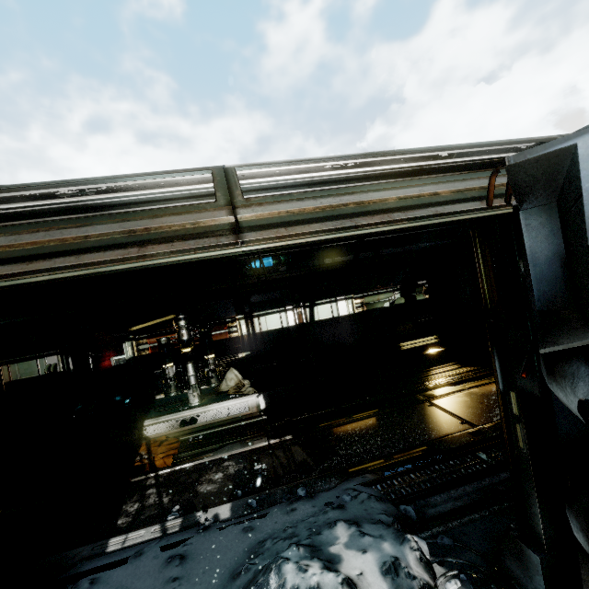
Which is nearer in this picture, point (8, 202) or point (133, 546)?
point (8, 202)

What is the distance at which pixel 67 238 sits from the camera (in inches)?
67.6

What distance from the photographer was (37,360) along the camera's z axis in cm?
853

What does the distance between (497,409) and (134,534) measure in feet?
20.9

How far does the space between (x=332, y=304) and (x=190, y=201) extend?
24.9ft

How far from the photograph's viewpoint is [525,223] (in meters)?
1.80

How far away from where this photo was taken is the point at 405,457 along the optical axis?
4617 millimetres

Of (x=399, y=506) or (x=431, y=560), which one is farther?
(x=399, y=506)

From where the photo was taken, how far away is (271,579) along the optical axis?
2.42m

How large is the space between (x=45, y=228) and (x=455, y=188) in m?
2.79

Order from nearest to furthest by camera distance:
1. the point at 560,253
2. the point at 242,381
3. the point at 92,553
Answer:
the point at 560,253 < the point at 92,553 < the point at 242,381

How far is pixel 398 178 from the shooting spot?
11.9 ft

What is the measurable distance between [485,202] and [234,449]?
19.4 ft

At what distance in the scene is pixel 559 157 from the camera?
862 millimetres

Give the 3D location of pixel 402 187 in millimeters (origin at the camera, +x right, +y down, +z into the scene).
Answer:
(820, -813, 2234)

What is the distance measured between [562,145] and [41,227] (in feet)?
8.11

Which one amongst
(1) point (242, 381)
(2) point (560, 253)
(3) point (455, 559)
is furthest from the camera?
(1) point (242, 381)

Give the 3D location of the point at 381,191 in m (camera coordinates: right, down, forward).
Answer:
(0.64, -0.76, 2.18)

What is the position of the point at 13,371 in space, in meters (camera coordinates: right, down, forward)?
(-8.03, 2.20, 8.41)

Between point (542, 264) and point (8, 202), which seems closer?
point (542, 264)

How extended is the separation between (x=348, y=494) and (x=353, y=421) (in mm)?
2395

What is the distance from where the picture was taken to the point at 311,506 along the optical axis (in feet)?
12.7

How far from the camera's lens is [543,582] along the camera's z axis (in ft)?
6.44
